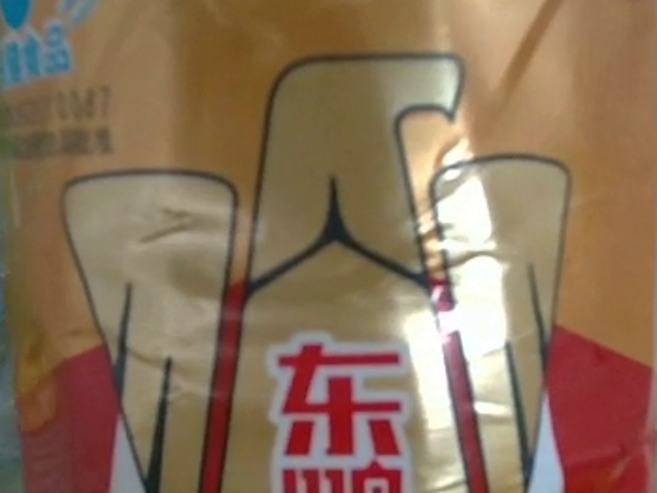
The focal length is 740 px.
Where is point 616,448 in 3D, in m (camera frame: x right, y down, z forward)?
(0.025, 0.018, 0.064)

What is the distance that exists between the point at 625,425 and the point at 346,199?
0.106ft

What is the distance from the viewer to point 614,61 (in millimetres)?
67

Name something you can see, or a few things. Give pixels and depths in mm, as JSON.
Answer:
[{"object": "gold-and-red label", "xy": [338, 323], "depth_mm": 58}]

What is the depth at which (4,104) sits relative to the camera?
0.068 meters

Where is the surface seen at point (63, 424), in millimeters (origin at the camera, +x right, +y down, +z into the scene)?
(-23, 15, 62)

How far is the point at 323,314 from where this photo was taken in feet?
0.190

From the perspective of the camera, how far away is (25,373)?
0.216 ft

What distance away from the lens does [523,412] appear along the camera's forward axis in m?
0.060

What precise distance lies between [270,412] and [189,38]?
0.101 feet

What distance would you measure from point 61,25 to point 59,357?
0.028 m

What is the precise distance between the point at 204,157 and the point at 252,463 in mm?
25

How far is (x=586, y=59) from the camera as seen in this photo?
0.065 meters

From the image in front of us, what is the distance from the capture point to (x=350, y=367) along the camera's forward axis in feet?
0.187

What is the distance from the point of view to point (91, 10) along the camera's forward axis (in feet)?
0.207
